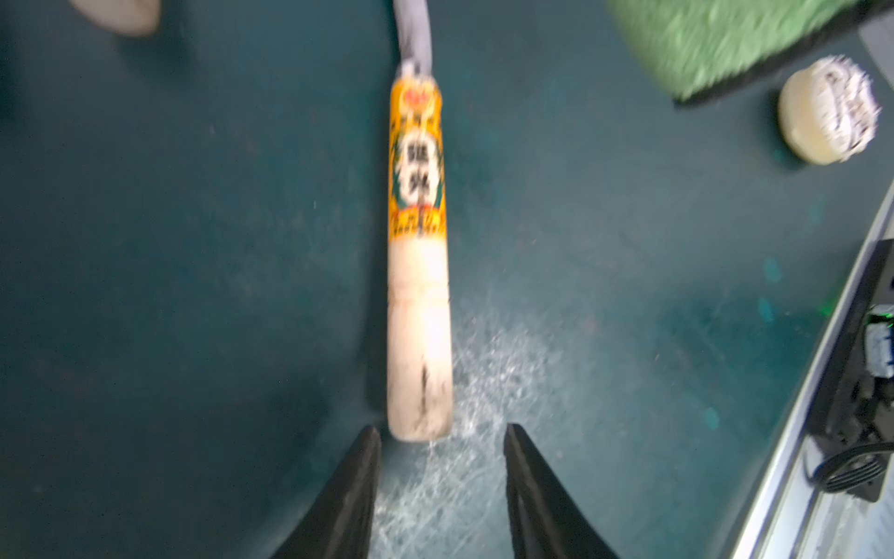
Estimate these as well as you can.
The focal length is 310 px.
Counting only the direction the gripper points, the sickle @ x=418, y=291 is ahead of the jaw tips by 3.1cm.
